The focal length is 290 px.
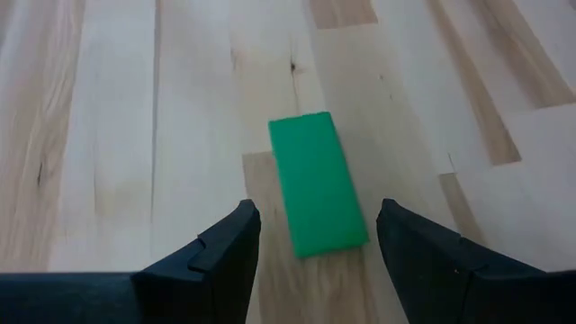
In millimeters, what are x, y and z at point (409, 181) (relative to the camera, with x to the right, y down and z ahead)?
(55, 8, 135)

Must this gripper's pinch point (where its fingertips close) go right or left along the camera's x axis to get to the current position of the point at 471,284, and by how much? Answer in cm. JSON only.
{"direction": "right", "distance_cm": 2.6}

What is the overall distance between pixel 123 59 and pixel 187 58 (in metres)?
0.037

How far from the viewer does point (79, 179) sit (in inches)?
5.40

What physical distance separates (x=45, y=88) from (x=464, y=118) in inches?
8.82

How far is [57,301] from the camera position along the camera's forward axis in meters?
0.036

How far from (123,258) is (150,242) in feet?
0.041

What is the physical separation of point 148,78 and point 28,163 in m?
0.071

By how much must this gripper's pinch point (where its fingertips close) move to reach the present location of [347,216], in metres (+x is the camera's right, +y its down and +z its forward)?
(0.013, 0.001, 0.006)

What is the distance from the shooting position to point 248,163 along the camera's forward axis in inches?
5.50

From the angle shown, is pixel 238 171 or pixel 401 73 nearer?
pixel 238 171

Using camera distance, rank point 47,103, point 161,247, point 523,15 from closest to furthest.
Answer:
point 161,247 → point 47,103 → point 523,15

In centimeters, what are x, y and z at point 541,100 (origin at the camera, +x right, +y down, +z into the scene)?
(13.1, -3.4, 15.1)

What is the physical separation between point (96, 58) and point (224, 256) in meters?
0.161

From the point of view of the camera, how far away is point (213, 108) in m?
0.152

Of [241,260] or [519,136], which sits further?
[519,136]

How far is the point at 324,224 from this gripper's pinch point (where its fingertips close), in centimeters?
0.8

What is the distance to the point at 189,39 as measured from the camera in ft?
0.558

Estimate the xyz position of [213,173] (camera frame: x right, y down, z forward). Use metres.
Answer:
(-0.036, 0.004, 0.138)

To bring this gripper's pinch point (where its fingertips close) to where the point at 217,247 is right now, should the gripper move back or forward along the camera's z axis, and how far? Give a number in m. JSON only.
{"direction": "back", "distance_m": 0.040}

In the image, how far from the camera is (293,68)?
0.528 ft

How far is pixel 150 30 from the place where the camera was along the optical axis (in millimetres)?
173

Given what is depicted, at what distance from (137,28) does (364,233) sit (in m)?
0.174

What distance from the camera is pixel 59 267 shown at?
122 millimetres

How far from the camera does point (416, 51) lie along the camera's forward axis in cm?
16.5

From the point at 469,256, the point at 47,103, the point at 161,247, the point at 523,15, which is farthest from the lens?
the point at 523,15

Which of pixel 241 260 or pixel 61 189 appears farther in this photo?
pixel 61 189
